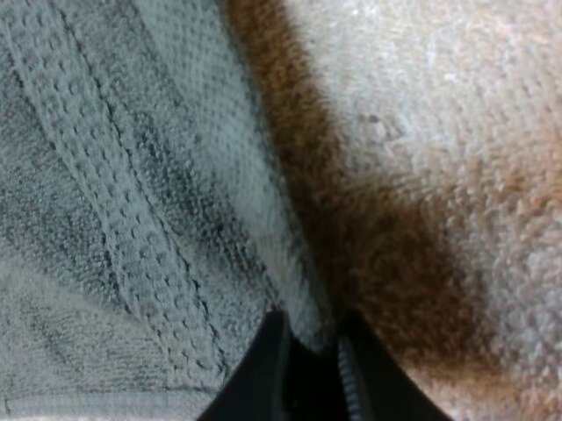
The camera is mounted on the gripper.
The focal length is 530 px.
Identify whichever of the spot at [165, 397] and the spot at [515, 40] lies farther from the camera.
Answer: the spot at [165, 397]
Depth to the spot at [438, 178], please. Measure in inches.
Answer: about 4.0 inches
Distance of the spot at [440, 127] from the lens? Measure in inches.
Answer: about 3.9 inches
